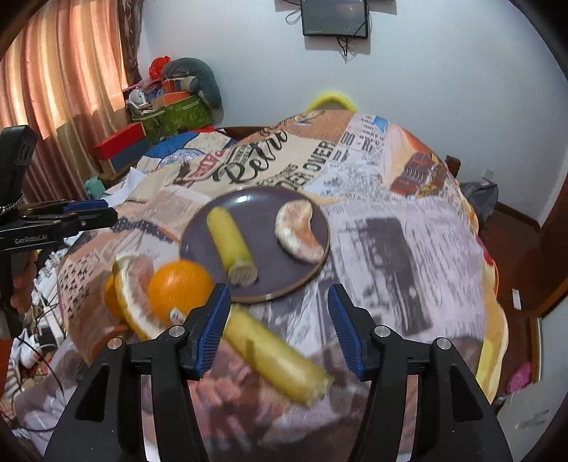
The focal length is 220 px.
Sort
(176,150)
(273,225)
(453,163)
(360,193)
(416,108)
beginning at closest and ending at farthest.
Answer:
(273,225) < (360,193) < (453,163) < (176,150) < (416,108)

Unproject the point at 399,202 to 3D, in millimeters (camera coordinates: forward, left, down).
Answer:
(338, -213, -59)

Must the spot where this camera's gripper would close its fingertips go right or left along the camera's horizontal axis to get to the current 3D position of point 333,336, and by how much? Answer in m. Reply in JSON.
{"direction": "right", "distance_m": 0.052}

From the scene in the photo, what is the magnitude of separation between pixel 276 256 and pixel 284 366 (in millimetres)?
136

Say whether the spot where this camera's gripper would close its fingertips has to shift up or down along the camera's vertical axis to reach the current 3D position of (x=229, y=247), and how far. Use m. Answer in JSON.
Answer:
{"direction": "up", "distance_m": 0.023}

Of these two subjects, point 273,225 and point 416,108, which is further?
point 416,108

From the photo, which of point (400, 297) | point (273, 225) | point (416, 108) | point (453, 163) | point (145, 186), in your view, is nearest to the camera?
point (400, 297)

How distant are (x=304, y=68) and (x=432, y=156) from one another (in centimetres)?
112.5

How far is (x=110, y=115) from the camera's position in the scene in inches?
45.74

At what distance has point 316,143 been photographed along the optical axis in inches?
20.44

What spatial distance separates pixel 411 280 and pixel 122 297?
320 millimetres

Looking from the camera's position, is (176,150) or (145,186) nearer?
(145,186)

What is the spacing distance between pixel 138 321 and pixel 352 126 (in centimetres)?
64.0

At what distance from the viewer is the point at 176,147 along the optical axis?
3.098ft

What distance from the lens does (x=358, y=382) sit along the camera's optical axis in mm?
155

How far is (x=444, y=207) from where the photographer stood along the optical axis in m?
0.325

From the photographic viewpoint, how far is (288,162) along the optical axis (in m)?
0.486

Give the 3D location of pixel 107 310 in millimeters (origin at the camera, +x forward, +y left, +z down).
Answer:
(208, 218, 96)

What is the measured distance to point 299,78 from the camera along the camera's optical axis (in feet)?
3.906

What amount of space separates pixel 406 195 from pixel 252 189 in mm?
275

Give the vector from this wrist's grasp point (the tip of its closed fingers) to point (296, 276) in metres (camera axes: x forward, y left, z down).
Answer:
(0.103, -0.020, 0.007)

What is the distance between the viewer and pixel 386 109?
112.0 centimetres

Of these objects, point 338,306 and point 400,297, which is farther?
point 400,297

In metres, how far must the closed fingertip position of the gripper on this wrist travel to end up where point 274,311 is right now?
0.092

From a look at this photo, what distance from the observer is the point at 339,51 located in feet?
3.139

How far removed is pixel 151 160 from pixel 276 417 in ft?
3.550

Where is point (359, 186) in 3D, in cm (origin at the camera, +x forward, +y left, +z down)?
(37.3, -14.8, -8.9)
